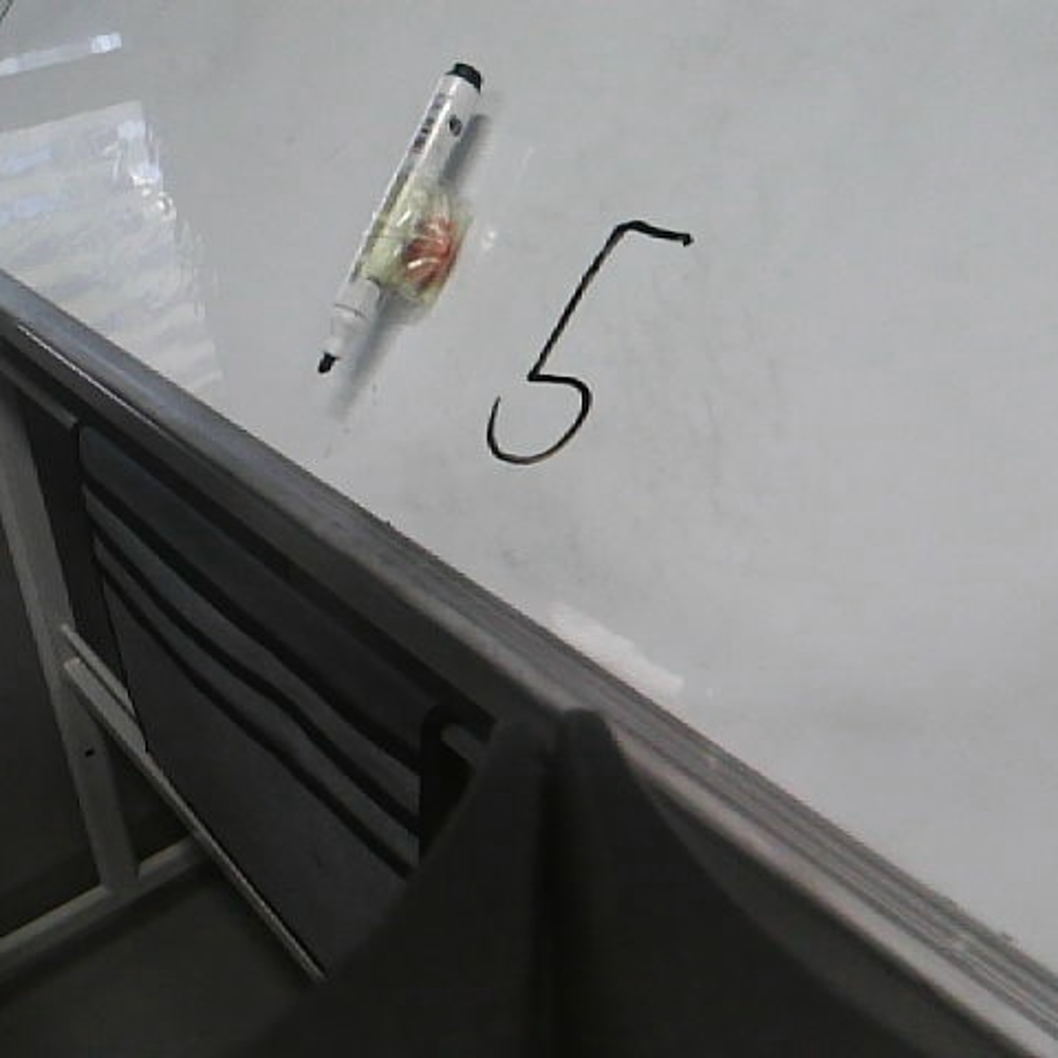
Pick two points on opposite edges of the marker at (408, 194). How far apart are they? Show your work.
Physical span ≈ 13.1 cm
Edges: (325, 372), (469, 67)
Span in pixels = √((469 − 325)² + (372 − 67)²) = 337 px
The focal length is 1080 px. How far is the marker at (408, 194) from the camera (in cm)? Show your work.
Depth = focal length × physical span / span in pixels = 1080 × 13.1 / 337 = 42.0 cm
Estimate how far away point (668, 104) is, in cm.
38.7
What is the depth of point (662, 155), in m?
0.380
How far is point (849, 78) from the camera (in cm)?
34.5
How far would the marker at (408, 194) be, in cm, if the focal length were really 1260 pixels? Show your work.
Depth = focal length × physical span / span in pixels = 1260 × 13.1 / 337 = 49.0 cm
